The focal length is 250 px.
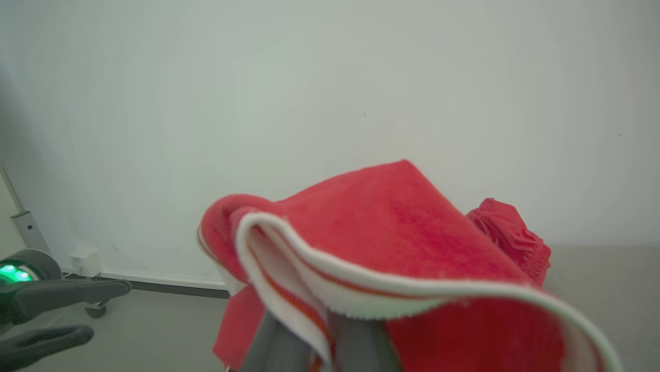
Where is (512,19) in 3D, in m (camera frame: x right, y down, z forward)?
(0.363, -0.362, 0.456)

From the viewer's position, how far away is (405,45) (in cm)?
50.8

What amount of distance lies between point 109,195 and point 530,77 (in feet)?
3.893

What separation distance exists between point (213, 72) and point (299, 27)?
232 mm

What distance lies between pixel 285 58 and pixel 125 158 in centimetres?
56.6

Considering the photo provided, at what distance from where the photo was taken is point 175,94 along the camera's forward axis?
0.629 metres

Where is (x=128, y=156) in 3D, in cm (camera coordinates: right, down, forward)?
(-58.2, -14.8, 72.3)

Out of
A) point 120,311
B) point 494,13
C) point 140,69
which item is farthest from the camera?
point 120,311

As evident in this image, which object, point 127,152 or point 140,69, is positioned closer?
point 140,69

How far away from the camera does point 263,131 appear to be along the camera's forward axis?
2.069ft

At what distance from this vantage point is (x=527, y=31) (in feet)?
1.504

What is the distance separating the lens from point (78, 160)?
2.490ft

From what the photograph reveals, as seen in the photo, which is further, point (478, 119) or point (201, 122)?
point (201, 122)

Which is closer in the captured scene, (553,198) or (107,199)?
(553,198)

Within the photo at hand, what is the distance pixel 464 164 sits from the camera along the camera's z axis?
0.579m

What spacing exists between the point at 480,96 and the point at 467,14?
160 millimetres

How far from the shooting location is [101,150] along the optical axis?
0.731 metres

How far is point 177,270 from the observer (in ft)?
2.876

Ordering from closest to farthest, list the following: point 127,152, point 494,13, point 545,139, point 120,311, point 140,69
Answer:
point 494,13
point 545,139
point 140,69
point 127,152
point 120,311

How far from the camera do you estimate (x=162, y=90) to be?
63.0 cm

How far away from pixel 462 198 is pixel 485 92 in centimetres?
24.0

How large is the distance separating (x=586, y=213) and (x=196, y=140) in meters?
1.002

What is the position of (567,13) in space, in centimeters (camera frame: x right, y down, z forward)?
(46.3, -36.8, 43.3)
